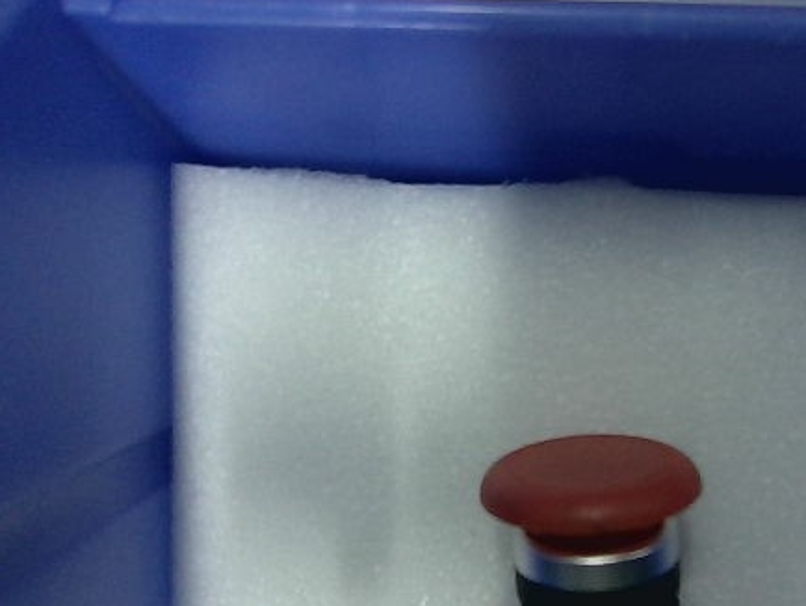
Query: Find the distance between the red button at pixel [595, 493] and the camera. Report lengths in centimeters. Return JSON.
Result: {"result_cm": 14.2}
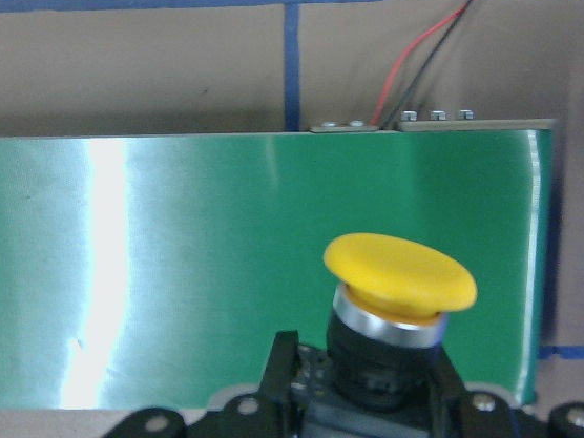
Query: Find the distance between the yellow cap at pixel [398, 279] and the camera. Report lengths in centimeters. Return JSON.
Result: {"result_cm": 13.2}
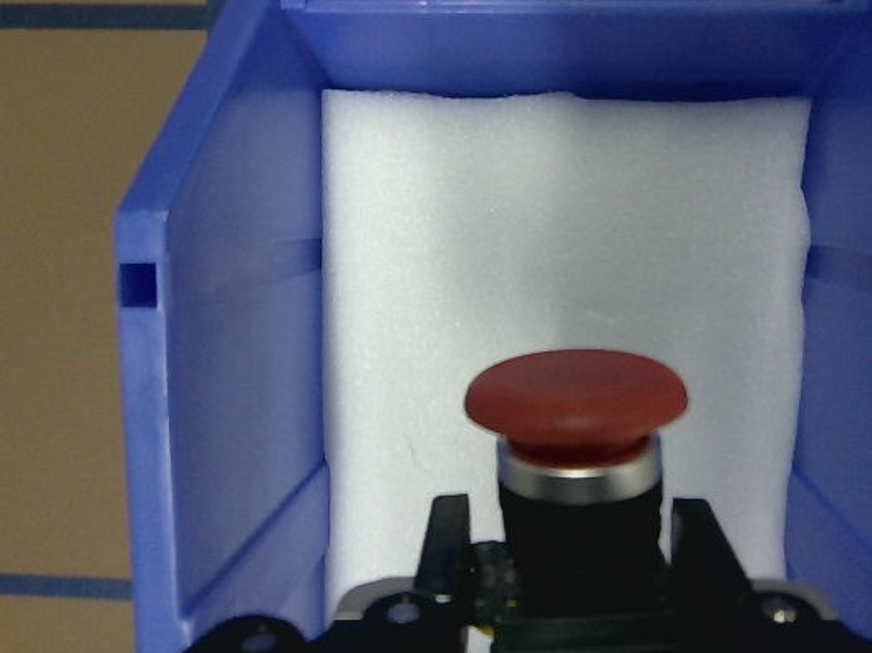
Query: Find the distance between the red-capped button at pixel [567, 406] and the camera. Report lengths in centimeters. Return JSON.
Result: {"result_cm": 12.5}
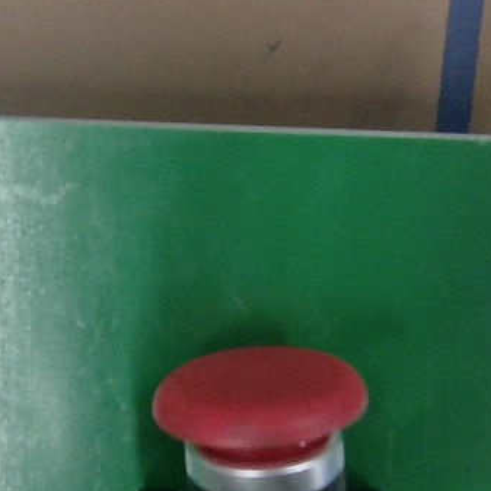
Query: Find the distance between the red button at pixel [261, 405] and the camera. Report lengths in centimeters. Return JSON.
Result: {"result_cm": 12.7}
